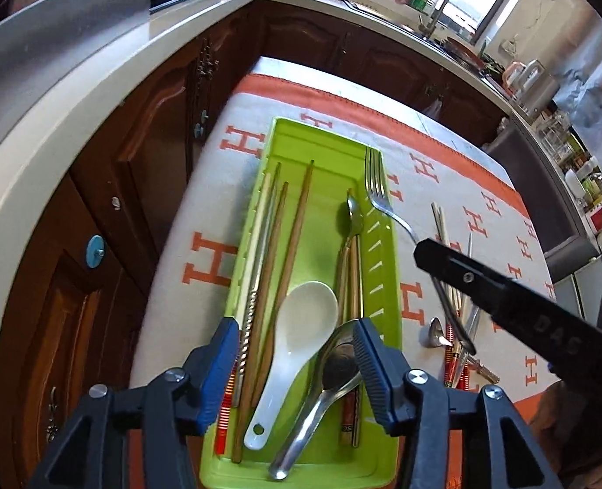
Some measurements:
<question>I want to know how far the counter @ (365, 95) is from the orange-and-cream cloth @ (210, 223). (Unit: mm) No need to be exact.</question>
<answer>408</answer>
<question>Is the orange-and-cream cloth @ (210, 223) less than 90 mm out from the lens? Yes or no?</question>
<answer>No.</answer>
<question>Distance of the lime-green utensil tray @ (379, 460) from the lens, in mm? No need to be exact.</question>
<answer>131</answer>
<question>Does the camera see the white ceramic spoon @ (294, 331) from a shorter distance than the counter @ (365, 95)? Yes or no?</question>
<answer>Yes.</answer>
<question>The steel ladle-spoon @ (320, 398) is how far from the camera, in mm? No need to be exact.</question>
<answer>160</answer>
<question>What's the distance from my viewpoint to the spot at (199, 342), in mm? No need to be exact.</question>
<answer>169</answer>
<question>distance camera the small steel spoon @ (354, 223)
(Unit: mm) No need to be exact.</question>
<answer>246</answer>
<question>Tell me which of the spot at (451, 104) and the spot at (503, 250) is more distant from the lens.</question>
<answer>spot at (451, 104)</answer>
